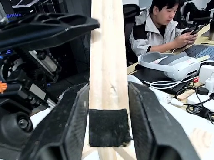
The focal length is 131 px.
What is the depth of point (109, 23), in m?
0.119
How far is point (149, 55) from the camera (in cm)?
78.4
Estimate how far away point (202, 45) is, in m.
1.053
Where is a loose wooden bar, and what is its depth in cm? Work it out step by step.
Position in the image: (105, 44)
Opposite edges: (89, 73), (126, 73)
Size in the image = 126 − 89 = 37 px
True size ≈ 2.9 cm
Distance = focal length × true size ÷ size in the image = 131 × 2.9 ÷ 37 = 10.3 cm
